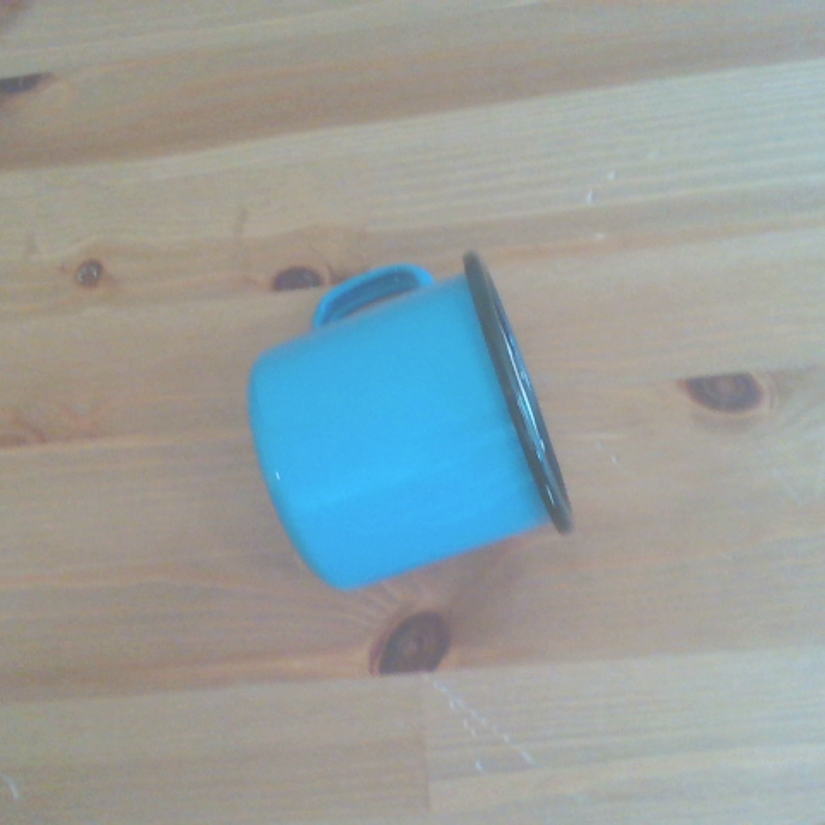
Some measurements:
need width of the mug 82 millimeters
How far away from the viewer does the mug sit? Approximately 291 millimeters.
